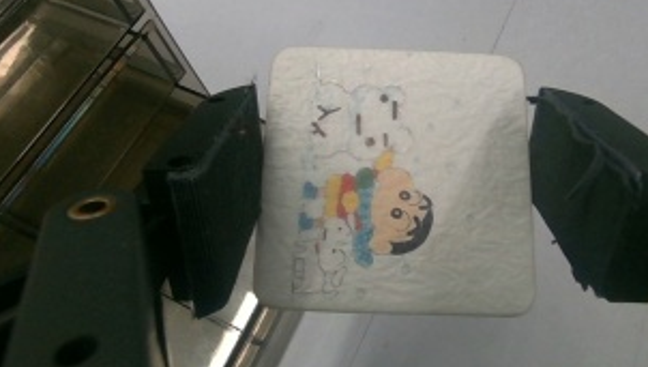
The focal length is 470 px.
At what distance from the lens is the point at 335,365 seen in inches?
6.67

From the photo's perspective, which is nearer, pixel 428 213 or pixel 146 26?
pixel 428 213

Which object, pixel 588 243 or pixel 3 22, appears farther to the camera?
pixel 3 22

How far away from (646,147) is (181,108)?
0.548ft

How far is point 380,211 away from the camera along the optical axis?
9.7cm

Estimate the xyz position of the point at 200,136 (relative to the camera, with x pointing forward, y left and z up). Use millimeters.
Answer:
(84, 21, 8)

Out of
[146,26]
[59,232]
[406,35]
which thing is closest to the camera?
[59,232]

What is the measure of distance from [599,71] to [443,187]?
0.158 meters

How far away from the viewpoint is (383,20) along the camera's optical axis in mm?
231

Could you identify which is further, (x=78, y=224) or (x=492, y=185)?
(x=492, y=185)

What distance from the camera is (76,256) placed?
0.217 ft

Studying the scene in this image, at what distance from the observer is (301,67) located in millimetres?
103

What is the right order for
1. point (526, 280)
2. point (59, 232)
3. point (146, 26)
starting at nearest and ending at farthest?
1. point (59, 232)
2. point (526, 280)
3. point (146, 26)

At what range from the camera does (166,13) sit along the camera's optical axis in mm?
251

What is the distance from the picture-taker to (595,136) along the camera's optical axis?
78mm

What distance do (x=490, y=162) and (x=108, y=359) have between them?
0.078m

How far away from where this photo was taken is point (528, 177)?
0.098 meters

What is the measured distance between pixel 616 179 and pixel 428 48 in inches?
6.39

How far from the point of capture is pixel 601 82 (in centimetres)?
20.2

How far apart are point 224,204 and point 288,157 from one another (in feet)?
0.073

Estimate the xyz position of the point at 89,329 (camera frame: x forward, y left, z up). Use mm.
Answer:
(56, 26, -17)

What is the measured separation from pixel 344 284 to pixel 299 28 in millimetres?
173

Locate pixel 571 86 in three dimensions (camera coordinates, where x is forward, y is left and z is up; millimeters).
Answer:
(202, -114, 44)
